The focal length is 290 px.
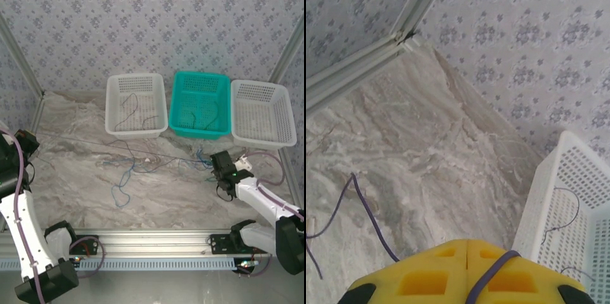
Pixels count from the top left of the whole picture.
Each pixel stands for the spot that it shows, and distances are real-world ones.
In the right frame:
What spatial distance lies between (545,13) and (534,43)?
0.058 m

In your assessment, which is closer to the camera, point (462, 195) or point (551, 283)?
point (551, 283)

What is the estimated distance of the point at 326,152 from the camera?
0.398 m

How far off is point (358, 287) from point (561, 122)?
24.33 inches

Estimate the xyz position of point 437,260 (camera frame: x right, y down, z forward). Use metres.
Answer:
(-0.005, 0.028, 0.076)

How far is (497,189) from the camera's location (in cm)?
55.3

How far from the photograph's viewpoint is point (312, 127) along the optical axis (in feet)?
1.315

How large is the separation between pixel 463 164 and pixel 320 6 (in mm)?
325

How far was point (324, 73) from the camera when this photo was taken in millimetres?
467

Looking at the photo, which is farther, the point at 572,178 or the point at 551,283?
the point at 572,178

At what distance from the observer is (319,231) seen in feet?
1.155

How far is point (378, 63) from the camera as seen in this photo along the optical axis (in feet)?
1.726

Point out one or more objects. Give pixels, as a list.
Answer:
- purple cable (485, 282)

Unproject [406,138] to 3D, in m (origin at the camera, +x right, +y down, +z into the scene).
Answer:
(-0.086, -0.022, 0.482)

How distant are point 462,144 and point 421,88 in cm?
13.3

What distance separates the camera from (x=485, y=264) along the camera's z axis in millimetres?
74

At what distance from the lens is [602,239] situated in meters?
0.617

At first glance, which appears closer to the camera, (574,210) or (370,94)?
(370,94)
